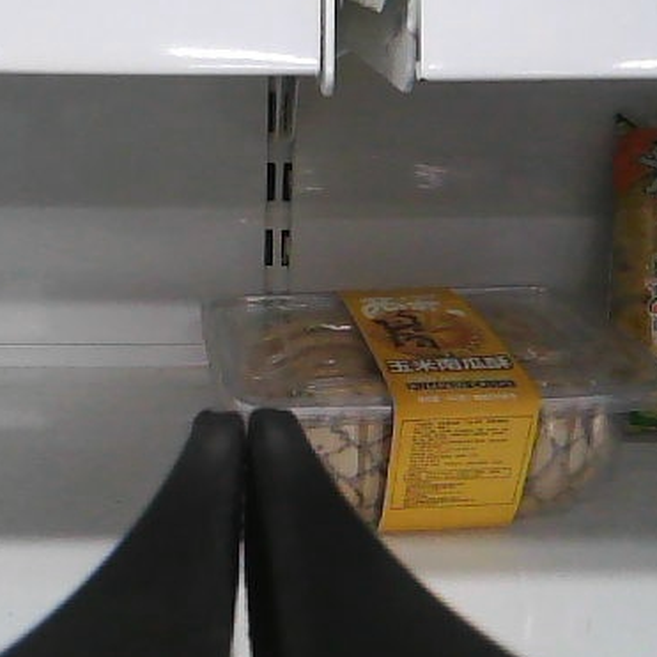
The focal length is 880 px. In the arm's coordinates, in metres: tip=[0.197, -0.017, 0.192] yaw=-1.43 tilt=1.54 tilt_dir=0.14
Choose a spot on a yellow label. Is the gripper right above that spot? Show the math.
Yellow label: at (466, 402)
Going straight down, the gripper lands: below the image
Offset right in the image ≈ 0.113 m
Offset up in the image ≈ 0.267 m
Image right, in the arm's axes = (cos(yaw), sin(yaw)) = (cos(-1.43), sin(-1.43)) = (0.140, -0.990)
Image up, in the arm's axes = (-sin(yaw), cos(yaw)) = (0.990, 0.140)
Move = offset right * image right + offset up * image up = 0.113 * (0.140, -0.990) + 0.267 * (0.990, 0.140) = (0.280, -0.074) m
Target = tip + move = (0.197, -0.017) + (0.280, -0.074) = (0.477, -0.091) m
Length of the move = sqrt(0.280^2 + (-0.074)^2) = 0.290 m
Lined up (within 0.02 m)? 0.290 >= 0.02, so no
